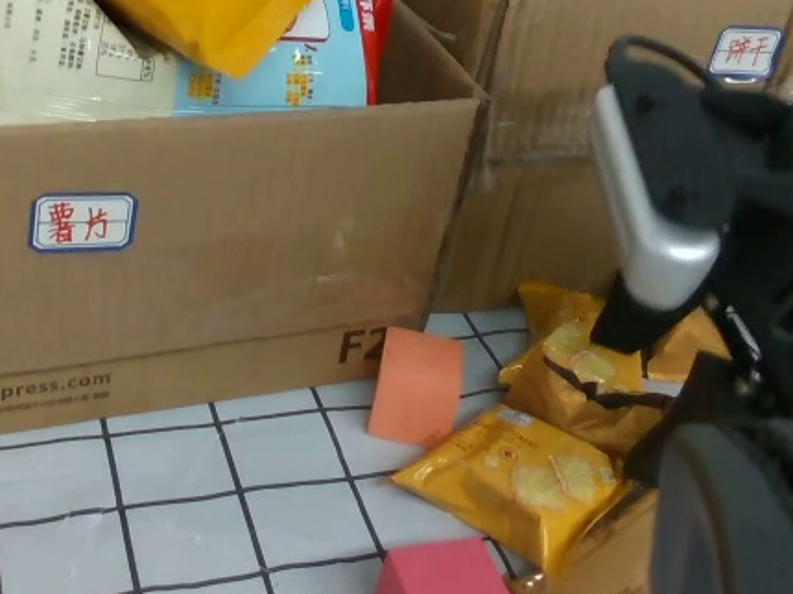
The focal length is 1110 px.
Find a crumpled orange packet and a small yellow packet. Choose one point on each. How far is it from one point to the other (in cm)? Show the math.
Crumpled orange packet: at (576, 368), depth: about 52.6 cm
Small yellow packet: at (511, 476), depth: about 45.2 cm
Gap in the image plane: about 5.6 cm
Depth gap = 52.6 - 45.2 = 7.4 cm
Distance = sqrt(gap in the image plane^2 + depth gap^2) = sqrt(5.6^2 + 7.4^2) = 9.3 cm
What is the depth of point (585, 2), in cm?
48.2
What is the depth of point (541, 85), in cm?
50.3
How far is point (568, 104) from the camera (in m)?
0.516
